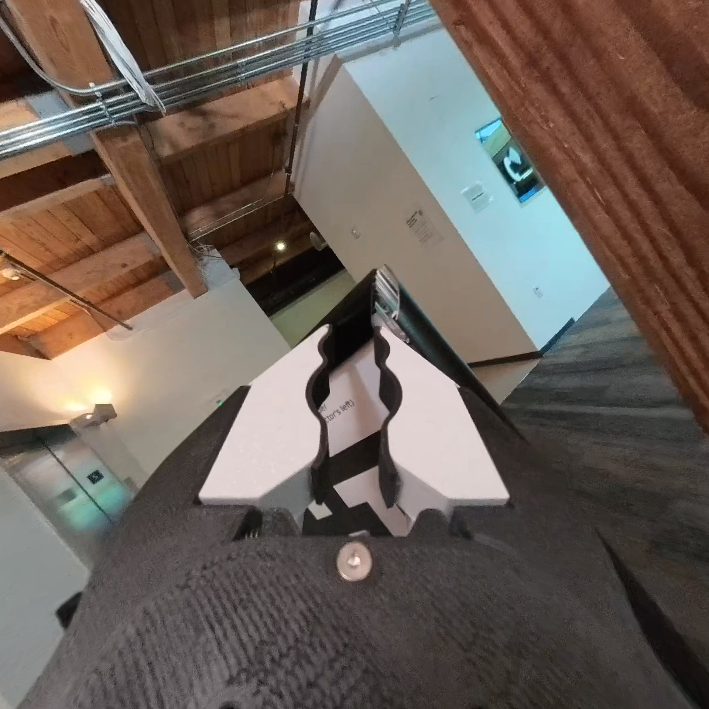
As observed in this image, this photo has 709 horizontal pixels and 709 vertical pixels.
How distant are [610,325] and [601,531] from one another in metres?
1.865

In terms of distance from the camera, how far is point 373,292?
0.139 meters

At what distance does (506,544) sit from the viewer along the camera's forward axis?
0.182 feet

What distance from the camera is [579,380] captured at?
2.043 meters

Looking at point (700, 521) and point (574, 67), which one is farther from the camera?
point (700, 521)

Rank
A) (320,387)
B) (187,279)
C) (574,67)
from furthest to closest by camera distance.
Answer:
(187,279) > (574,67) > (320,387)

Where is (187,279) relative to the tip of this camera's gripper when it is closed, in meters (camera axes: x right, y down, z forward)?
(-2.127, -0.942, 3.633)

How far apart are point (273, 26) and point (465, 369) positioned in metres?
3.541

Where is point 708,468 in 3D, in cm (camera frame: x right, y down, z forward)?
(133.1, 42.8, 112.0)

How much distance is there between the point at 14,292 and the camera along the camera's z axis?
298.2cm

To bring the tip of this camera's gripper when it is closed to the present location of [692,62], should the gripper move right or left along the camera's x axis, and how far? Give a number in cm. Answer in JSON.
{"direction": "right", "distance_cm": 13.5}

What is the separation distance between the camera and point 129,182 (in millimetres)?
2071

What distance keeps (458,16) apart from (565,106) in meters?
0.081

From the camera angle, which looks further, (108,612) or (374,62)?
(374,62)

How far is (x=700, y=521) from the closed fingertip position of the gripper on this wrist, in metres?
1.548

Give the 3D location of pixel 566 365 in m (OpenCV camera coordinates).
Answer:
(1.634, 0.084, 2.295)

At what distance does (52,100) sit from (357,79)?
2.057 metres

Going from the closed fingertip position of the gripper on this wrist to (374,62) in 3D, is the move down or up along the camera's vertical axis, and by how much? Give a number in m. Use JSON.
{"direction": "up", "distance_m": 2.426}

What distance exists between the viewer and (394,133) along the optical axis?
244.4 cm

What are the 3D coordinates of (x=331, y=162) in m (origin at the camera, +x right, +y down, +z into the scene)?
(-0.254, -2.076, 3.219)

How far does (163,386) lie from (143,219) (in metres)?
2.352

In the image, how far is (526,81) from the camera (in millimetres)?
161

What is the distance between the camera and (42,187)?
2.131m

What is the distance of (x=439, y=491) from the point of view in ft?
0.211

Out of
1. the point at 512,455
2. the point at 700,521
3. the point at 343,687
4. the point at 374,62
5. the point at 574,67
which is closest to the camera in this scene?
the point at 343,687

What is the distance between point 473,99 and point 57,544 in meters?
4.978

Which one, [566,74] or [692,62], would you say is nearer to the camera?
[692,62]
